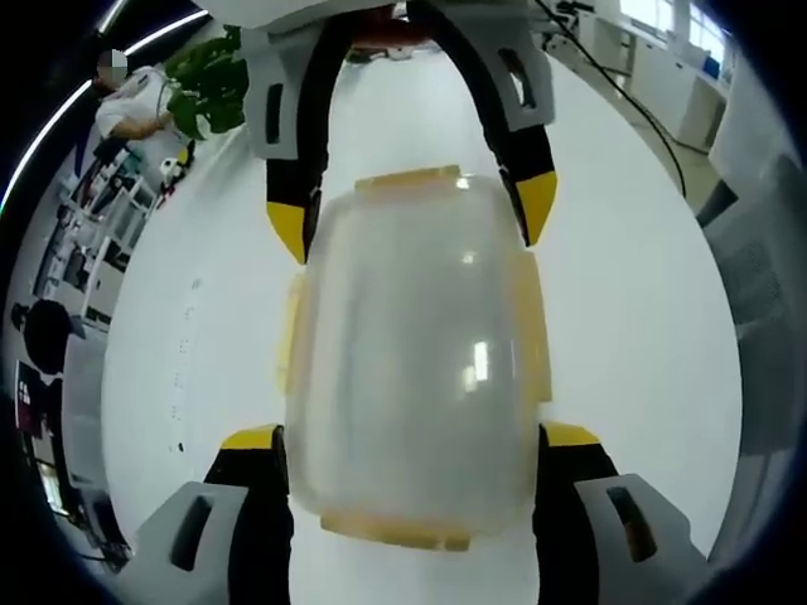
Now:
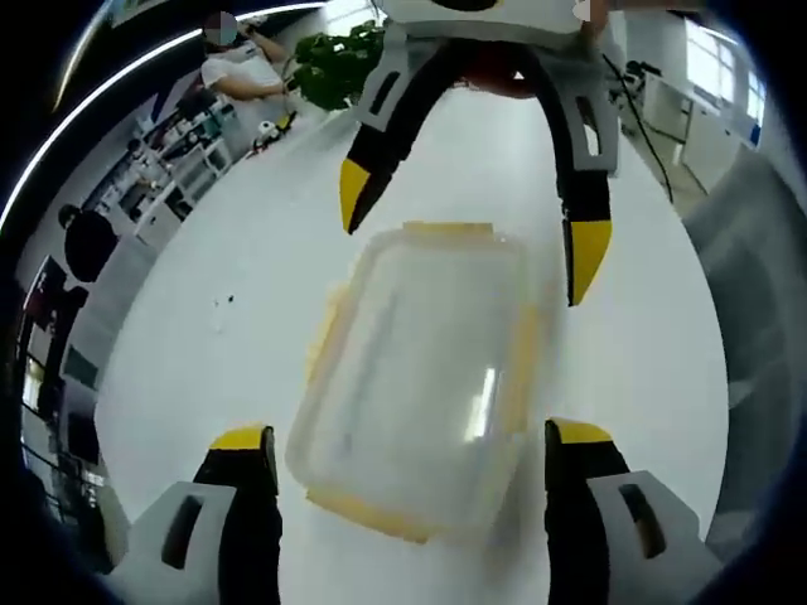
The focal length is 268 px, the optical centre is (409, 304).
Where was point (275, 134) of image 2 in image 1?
[178, 172]
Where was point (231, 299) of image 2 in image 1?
[182, 444]
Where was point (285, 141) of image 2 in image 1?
[189, 179]
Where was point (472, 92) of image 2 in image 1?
[394, 63]
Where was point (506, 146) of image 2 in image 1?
[460, 144]
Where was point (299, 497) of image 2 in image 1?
out of view
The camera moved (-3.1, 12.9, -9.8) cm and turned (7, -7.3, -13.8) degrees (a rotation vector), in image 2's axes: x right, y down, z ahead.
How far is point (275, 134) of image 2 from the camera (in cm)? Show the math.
Same point in image 1: (178, 172)
Lens distortion: too large to triangulate
Depth ≈ 69.8 cm
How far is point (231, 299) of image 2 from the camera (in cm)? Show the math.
Same point in image 1: (182, 444)
Lens distortion: too large to triangulate
Depth ≈ 30.5 cm
